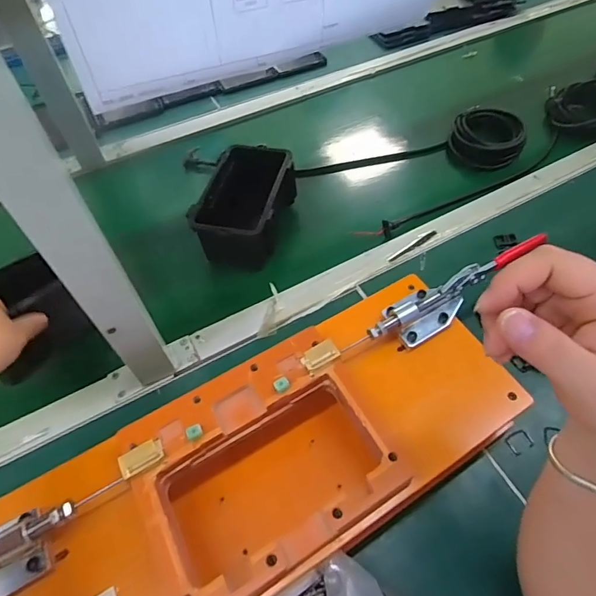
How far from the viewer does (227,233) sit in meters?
0.562

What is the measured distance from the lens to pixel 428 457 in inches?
16.79

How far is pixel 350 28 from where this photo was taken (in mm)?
352

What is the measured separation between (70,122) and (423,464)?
2.296 ft

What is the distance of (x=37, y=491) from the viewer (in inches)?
16.56

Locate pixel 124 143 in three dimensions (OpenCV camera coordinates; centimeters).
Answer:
(-30.2, -27.3, 79.6)

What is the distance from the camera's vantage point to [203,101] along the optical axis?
861 millimetres

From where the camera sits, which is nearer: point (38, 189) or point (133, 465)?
point (38, 189)

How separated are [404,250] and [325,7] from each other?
0.343 meters

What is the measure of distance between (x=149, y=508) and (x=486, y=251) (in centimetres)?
50.6

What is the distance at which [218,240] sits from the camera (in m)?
0.581

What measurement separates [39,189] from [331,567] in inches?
14.06

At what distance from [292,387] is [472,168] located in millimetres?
538

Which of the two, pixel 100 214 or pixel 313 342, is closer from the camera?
pixel 313 342

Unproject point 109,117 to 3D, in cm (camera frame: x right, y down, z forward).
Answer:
(-34.2, -33.1, 82.6)

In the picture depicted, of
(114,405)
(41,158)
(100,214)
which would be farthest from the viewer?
(100,214)

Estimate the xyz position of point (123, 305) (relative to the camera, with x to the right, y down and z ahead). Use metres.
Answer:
(-0.159, 0.006, 0.425)

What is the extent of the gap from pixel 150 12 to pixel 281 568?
15.51 inches

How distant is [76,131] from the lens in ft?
2.381

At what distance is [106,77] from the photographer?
309 millimetres

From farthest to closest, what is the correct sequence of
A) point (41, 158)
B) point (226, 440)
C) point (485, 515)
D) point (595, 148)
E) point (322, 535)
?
point (595, 148) > point (485, 515) > point (226, 440) > point (322, 535) > point (41, 158)

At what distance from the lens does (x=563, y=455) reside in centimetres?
28.4

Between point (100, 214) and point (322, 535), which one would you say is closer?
point (322, 535)
